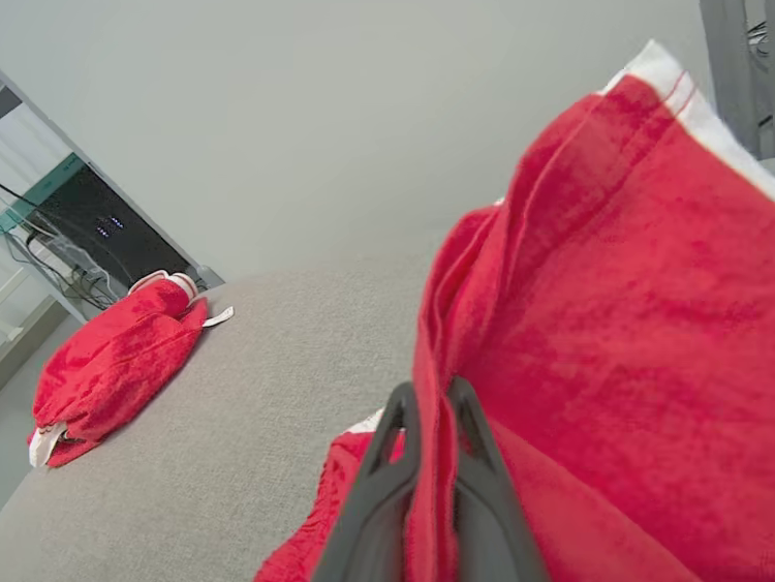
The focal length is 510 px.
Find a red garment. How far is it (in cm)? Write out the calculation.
Location: (124, 354)
Edge pixels: (53, 425), (186, 292)
Span in pixels = sqrt((186 - 53)**2 + (425 - 292)**2) = 188 px
Real span ~ 16.9 cm
Distance = focal length * real span / span in pixels = 510 * 16.9 / 188 = 45.8 cm
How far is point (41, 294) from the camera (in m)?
2.078
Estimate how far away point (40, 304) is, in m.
2.055
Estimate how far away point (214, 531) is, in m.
0.278
